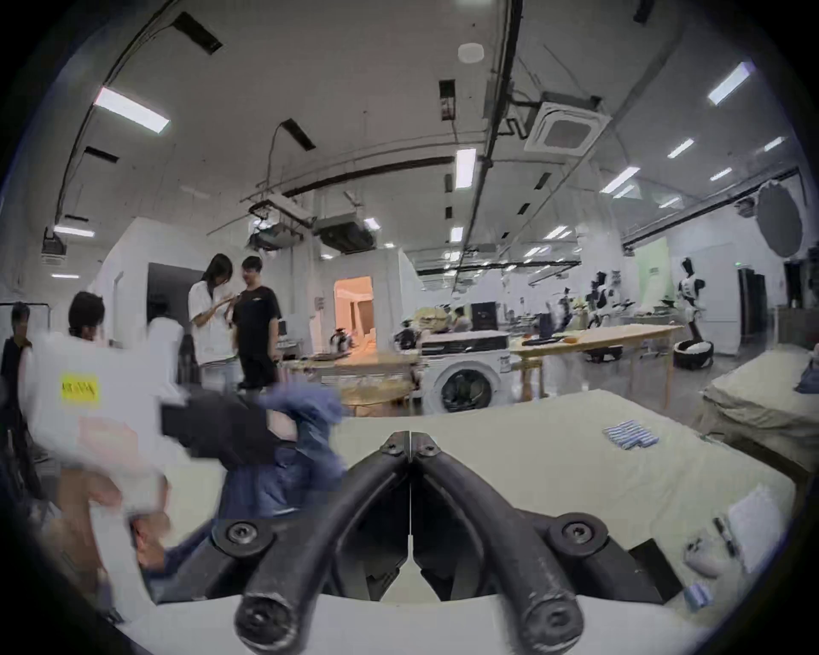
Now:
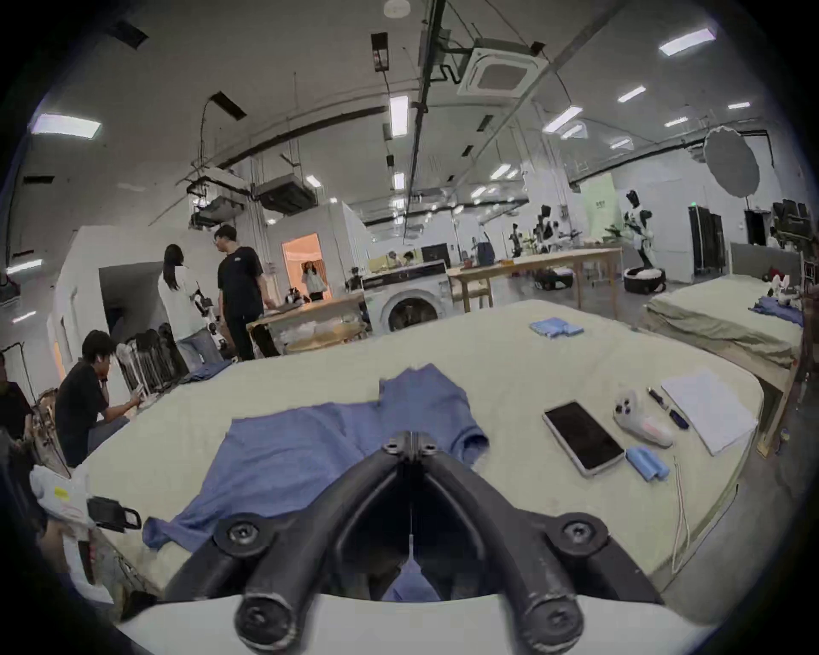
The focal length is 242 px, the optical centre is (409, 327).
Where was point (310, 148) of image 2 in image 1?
[374, 190]
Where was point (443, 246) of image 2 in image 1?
[492, 304]
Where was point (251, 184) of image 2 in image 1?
[313, 217]
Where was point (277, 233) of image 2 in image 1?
[331, 269]
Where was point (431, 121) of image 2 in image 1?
[493, 176]
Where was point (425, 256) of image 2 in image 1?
[474, 313]
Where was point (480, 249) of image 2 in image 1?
[541, 321]
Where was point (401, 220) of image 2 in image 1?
[452, 273]
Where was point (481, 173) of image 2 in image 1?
[535, 232]
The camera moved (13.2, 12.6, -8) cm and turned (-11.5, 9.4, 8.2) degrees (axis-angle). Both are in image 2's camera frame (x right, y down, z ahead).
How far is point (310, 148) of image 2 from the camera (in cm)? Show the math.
Match in image 1: (374, 190)
Lens distortion: too large to triangulate
Estimated depth ≈ 576.5 cm
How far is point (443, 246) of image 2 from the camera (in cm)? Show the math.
Match in image 1: (492, 304)
Lens distortion: small
Corrected for the turn = (492, 304) rotated by (11.5, -9.4, -8.2) degrees = (445, 246)
Parallax in x = 445 − 443 = 2 px, too small to triangulate
Estimated depth ≈ 825.2 cm
